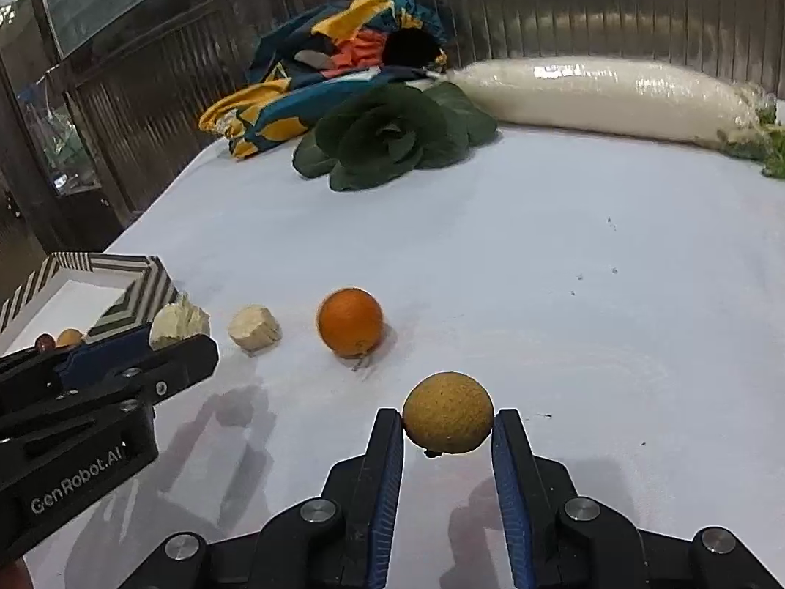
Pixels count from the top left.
* **width (the small round tan fruit) (inches):** 1.0
* **lens-to-white table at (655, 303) distance (inches):** 8.3
* **true distance the small round tan fruit at (448, 413) to the white table at (655, 303) (inches):** 5.8
